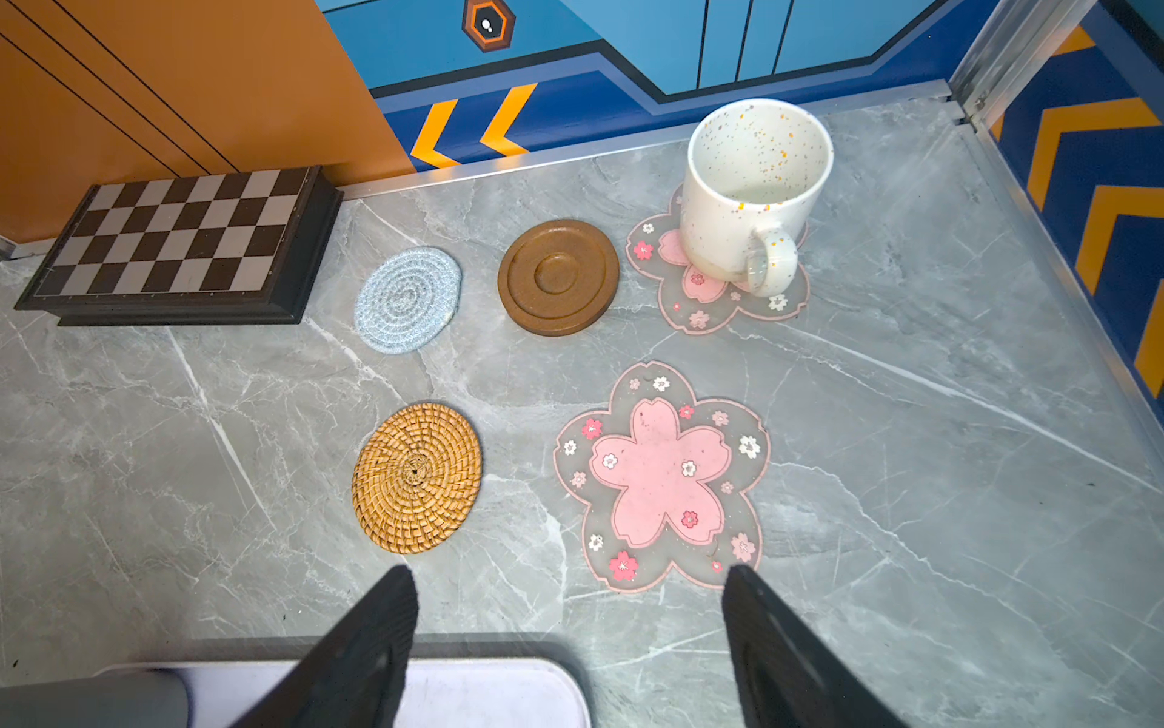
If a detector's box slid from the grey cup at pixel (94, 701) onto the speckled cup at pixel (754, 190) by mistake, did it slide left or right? right
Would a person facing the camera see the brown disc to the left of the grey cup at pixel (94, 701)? yes
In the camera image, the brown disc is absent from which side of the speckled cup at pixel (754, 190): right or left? right
